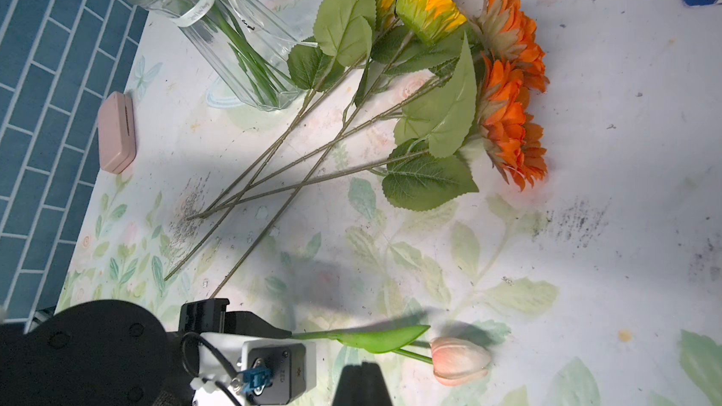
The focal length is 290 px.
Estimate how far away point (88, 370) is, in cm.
12.2
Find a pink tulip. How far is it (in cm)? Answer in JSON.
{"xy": [459, 360], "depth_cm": 23.0}
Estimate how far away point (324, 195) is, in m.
0.349
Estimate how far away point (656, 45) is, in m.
0.241
